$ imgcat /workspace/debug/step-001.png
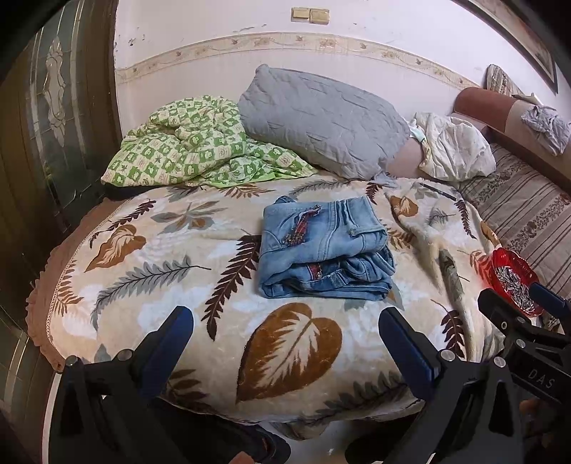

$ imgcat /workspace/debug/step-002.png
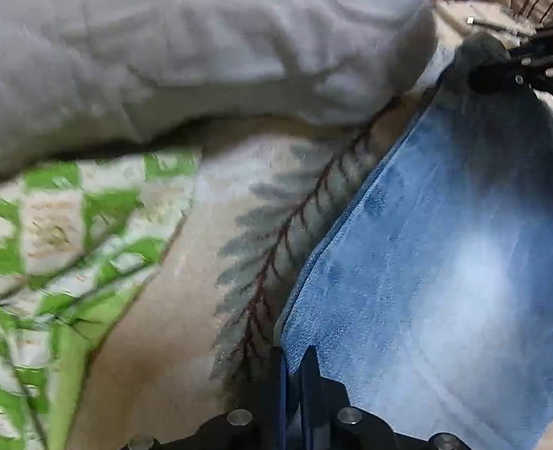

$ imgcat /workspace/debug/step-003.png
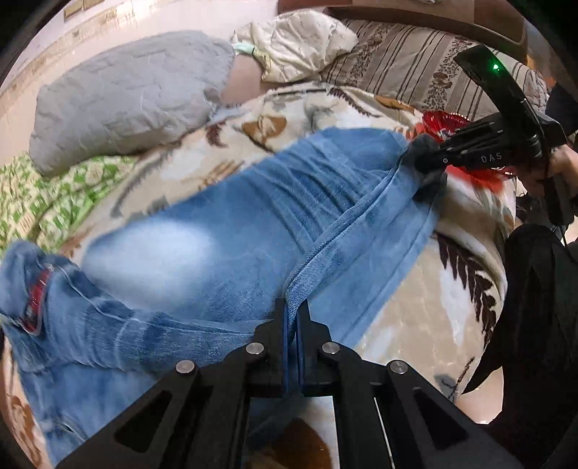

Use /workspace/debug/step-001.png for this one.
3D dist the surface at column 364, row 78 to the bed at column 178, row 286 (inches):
43.2
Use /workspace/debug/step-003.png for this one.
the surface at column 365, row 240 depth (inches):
6.1
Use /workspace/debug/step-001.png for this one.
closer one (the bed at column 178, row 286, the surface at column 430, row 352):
surface at column 430, row 352
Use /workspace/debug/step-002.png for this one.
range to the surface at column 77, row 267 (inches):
6.6
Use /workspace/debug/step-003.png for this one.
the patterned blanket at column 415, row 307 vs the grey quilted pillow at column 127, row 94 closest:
patterned blanket
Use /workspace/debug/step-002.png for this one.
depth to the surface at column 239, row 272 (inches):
6.7
